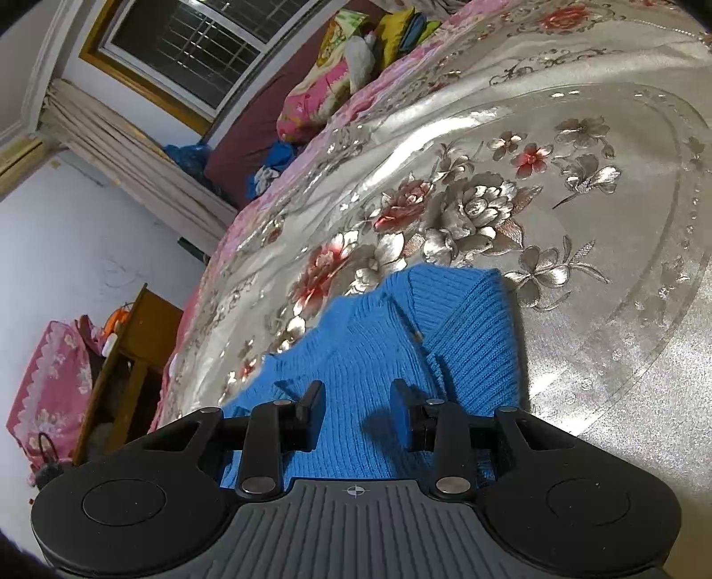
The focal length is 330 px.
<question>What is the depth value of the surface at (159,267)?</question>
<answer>206.4 cm</answer>
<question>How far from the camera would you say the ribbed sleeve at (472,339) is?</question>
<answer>16.4 cm</answer>
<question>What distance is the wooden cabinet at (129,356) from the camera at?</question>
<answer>120.9 cm</answer>
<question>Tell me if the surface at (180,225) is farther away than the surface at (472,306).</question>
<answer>Yes</answer>
